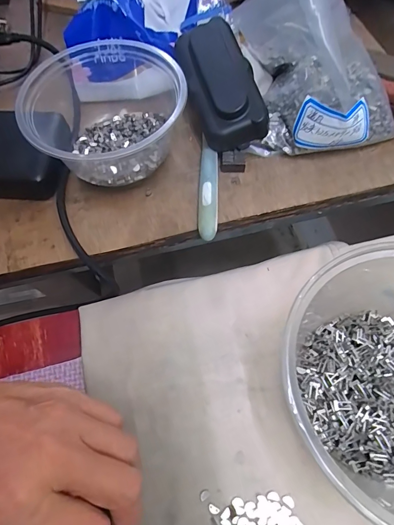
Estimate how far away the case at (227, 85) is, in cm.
26.3
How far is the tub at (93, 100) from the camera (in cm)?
26.2
